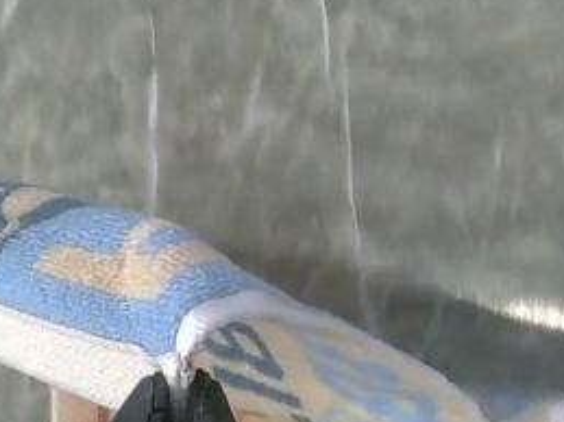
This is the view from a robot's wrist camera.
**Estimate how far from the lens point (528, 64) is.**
That's 35.3 cm.

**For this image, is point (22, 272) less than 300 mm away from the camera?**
yep

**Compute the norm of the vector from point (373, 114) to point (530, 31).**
I get 7.1 cm.

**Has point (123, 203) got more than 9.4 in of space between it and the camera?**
yep

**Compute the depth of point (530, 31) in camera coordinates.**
About 35.5 cm.

